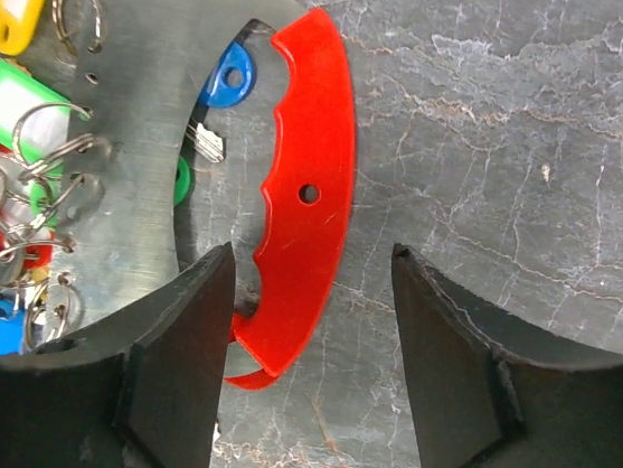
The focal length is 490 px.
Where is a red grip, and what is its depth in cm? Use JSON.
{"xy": [299, 250], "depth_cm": 15.4}
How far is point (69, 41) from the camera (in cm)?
15.5
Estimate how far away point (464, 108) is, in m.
0.163
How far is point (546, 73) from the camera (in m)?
0.164
